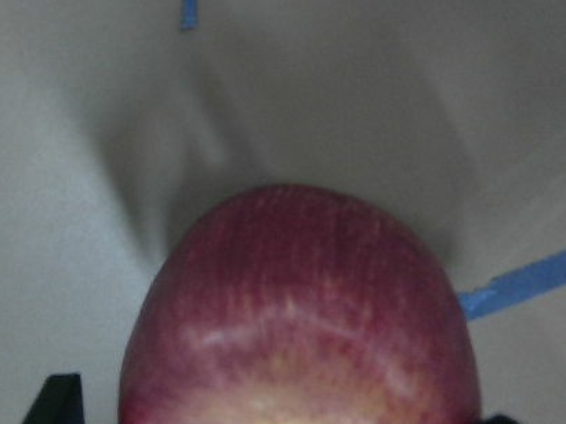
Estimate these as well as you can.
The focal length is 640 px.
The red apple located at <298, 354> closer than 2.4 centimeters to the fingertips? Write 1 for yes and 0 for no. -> 0
